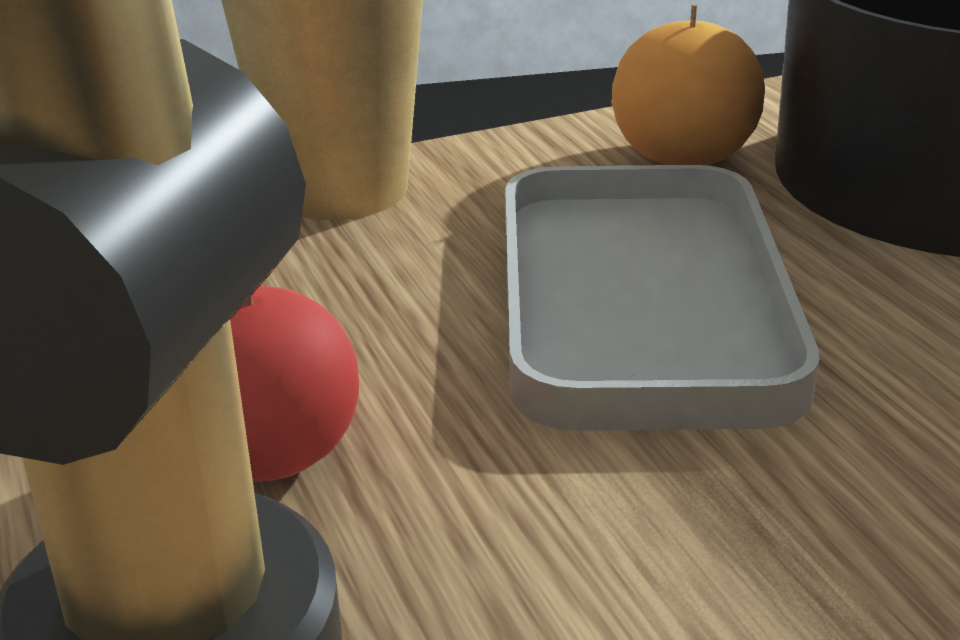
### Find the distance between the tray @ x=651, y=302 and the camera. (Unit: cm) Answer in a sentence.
By my estimate, the tray @ x=651, y=302 is 49.4 centimeters from the camera.

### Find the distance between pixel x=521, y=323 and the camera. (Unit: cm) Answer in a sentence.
By my estimate, pixel x=521, y=323 is 48.3 centimeters from the camera.

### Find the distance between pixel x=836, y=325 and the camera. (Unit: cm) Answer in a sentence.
By my estimate, pixel x=836, y=325 is 48.4 centimeters from the camera.

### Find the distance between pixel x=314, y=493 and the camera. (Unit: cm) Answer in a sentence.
By my estimate, pixel x=314, y=493 is 40.3 centimeters from the camera.

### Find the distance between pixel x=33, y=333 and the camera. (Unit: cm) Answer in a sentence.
By my estimate, pixel x=33, y=333 is 23.8 centimeters from the camera.

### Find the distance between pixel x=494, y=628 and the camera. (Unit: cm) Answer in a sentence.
By my estimate, pixel x=494, y=628 is 35.2 centimeters from the camera.

